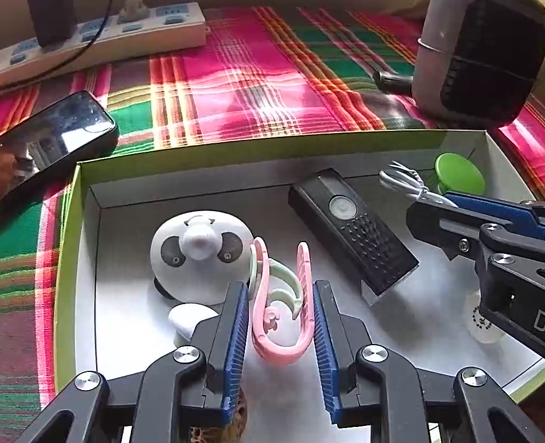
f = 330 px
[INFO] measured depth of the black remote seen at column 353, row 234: 0.14 m
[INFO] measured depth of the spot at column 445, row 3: 0.17 m
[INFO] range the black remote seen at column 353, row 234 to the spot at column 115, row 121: 0.16 m
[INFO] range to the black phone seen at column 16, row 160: 0.16 m
